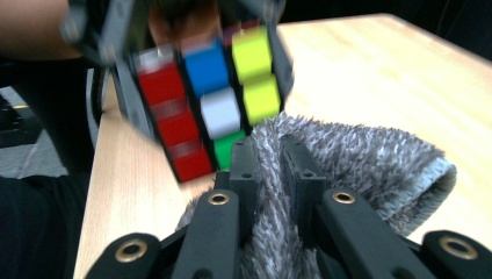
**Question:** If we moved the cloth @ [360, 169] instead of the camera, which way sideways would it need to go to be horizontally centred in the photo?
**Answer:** left

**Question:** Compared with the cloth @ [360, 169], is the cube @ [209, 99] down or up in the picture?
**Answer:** up

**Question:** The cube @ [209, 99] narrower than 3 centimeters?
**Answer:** yes

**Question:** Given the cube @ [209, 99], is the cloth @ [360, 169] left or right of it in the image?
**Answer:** right

